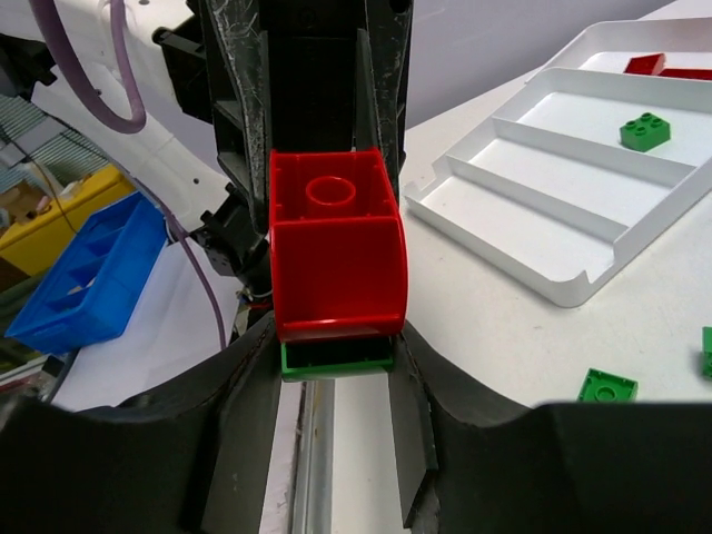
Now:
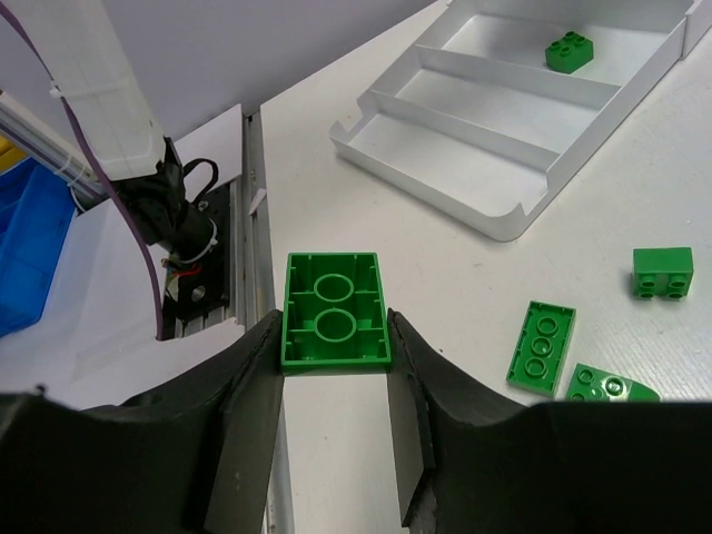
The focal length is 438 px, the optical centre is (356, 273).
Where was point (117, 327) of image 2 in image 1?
[188, 349]
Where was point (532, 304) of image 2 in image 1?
[591, 371]
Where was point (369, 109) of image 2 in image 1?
[443, 172]
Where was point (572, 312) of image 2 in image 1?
[633, 384]
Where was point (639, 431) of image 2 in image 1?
on the gripper
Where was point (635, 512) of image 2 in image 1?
on the gripper
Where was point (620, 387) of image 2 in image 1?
hidden
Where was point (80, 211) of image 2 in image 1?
[170, 242]
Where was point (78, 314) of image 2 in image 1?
[155, 333]
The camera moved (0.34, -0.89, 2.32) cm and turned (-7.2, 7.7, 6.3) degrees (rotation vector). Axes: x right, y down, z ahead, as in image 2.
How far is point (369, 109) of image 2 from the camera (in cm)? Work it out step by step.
Match in image 1: (443, 172)
Lens distortion: small
Corrected for the turn = (443, 172) rotated by (7.2, -7.7, -6.3) degrees = (370, 108)
Parallax in x = 370 − 369 = 1 px, too small to triangulate
Depth by eye ≈ 53.5 cm
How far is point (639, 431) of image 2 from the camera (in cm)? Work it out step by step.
Match in image 1: it moves with the camera, so can't triangulate
Depth by eye ≈ 3.2 cm
